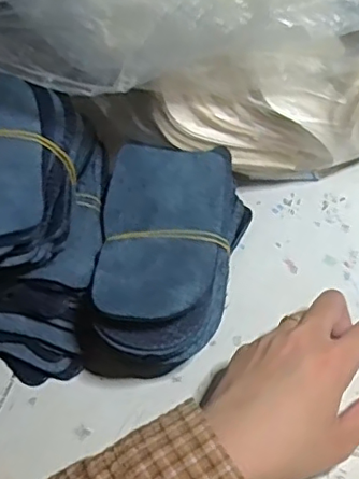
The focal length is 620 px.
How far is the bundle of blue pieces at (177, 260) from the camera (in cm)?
39.0
